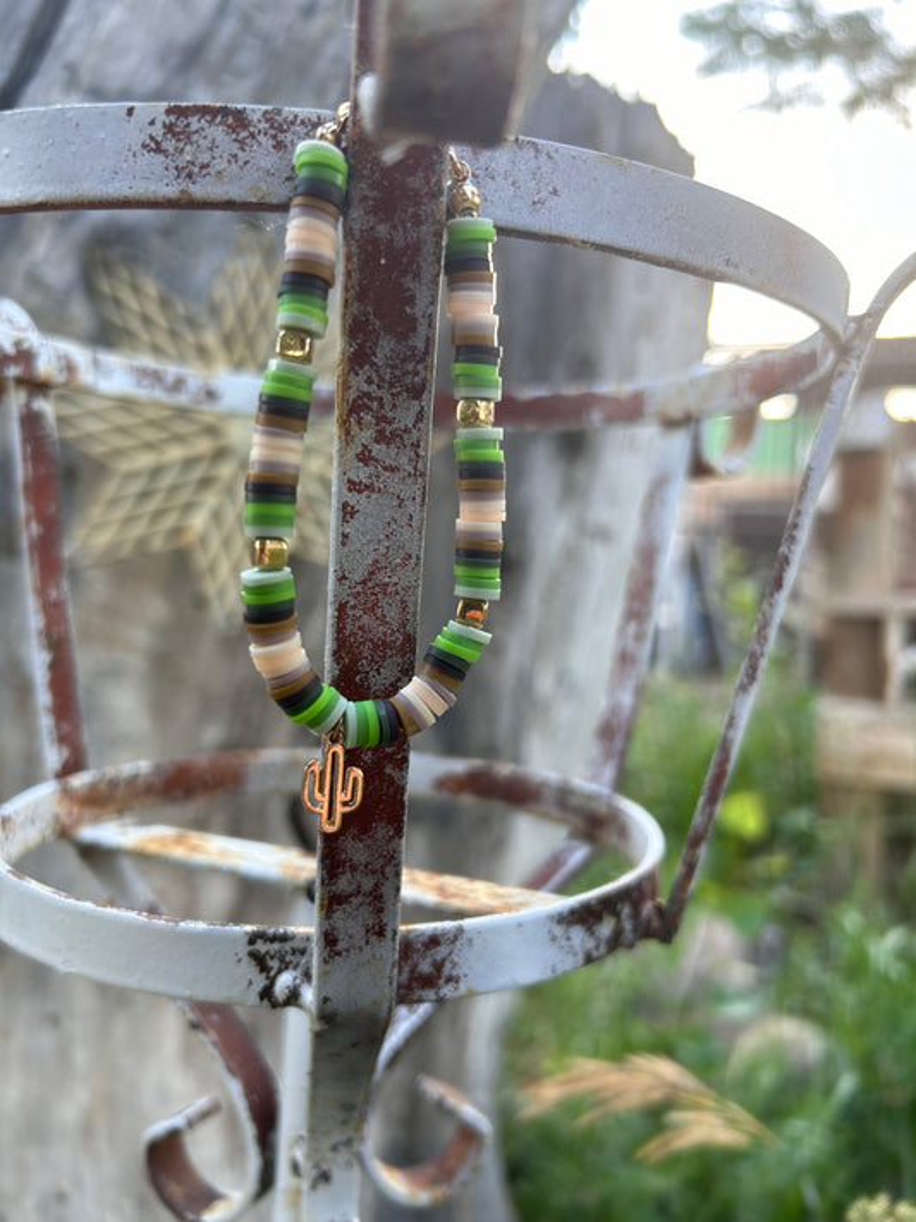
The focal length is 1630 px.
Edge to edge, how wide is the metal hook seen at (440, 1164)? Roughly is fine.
To fit around the metal hook seen at (440, 1164), the fingers should spread 2 centimeters.

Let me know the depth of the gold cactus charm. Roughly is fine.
Along the camera's viewing axis, the gold cactus charm is 21 centimeters out.

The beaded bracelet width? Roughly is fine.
From the image, the width of the beaded bracelet is estimated at 3 centimeters.

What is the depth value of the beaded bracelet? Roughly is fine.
The scene depth at the beaded bracelet is 21 centimeters.

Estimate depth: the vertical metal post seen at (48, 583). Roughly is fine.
Looking through the camera, the vertical metal post seen at (48, 583) is about 29 centimeters away.

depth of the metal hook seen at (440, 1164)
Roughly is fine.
From the lens, the metal hook seen at (440, 1164) is about 29 centimeters away.

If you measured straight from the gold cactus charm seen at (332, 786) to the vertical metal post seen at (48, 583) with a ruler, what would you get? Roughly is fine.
Measured point to point, the gold cactus charm seen at (332, 786) and the vertical metal post seen at (48, 583) are 10 centimeters apart.

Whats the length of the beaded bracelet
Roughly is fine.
Lengthwise, the beaded bracelet comes in at around 9 centimeters.

